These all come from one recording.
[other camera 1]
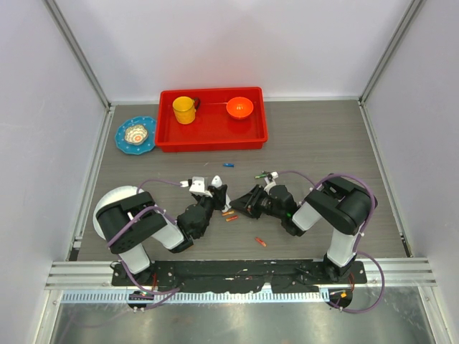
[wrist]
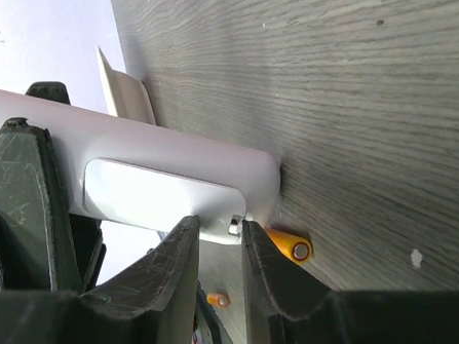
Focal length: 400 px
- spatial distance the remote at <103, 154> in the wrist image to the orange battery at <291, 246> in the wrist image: 77 millimetres
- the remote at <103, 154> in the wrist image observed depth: 141 millimetres
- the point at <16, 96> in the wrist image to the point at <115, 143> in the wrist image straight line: 40 millimetres
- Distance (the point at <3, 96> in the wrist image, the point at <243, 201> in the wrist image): 93 millimetres
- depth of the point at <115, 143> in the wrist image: 142 millimetres
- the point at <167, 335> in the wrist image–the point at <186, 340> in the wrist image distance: 39 millimetres
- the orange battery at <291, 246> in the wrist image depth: 152 millimetres
